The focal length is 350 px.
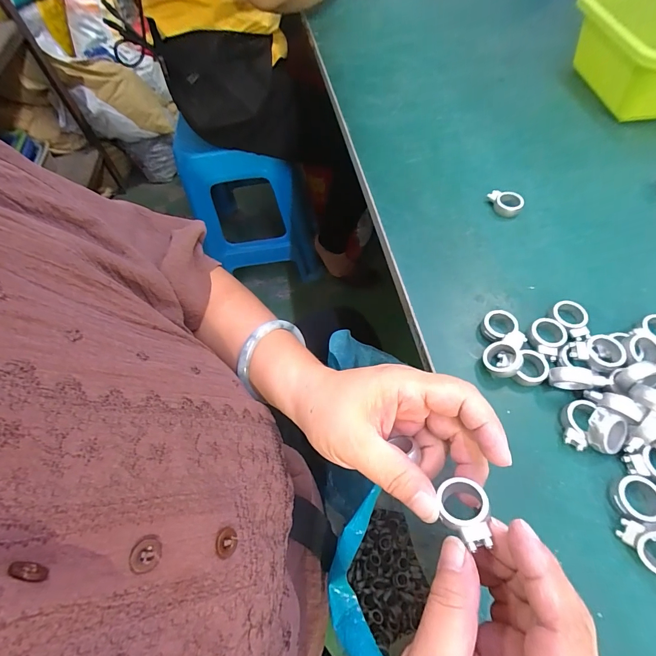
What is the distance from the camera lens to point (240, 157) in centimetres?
82.6

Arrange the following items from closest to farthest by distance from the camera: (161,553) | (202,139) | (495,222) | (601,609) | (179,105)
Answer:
(161,553), (601,609), (495,222), (179,105), (202,139)

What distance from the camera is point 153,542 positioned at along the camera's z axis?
15.9cm

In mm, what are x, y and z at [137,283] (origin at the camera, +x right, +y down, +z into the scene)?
(-121, -29, 223)

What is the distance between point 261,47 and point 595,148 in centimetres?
59.0

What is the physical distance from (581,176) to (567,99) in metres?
0.154

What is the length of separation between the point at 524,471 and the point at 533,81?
0.510m

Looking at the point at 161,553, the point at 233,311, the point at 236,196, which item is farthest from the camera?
the point at 236,196

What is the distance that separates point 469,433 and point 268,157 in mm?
803

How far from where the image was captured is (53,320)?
15.9 centimetres

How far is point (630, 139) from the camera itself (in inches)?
15.96

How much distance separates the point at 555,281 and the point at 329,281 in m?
0.924

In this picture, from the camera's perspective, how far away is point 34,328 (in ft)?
0.503

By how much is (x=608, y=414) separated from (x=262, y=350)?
231 millimetres

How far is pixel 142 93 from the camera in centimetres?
123.4

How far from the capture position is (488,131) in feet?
1.410

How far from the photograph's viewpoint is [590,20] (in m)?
0.417

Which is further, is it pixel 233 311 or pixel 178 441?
pixel 233 311

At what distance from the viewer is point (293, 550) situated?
27.7cm

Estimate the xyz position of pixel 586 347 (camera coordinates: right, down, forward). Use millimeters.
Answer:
(188, 14, 254)

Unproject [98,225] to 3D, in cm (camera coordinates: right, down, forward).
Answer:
(-13.5, -6.0, 20.6)

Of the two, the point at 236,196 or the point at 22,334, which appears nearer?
the point at 22,334

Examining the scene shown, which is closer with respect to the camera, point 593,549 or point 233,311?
point 593,549
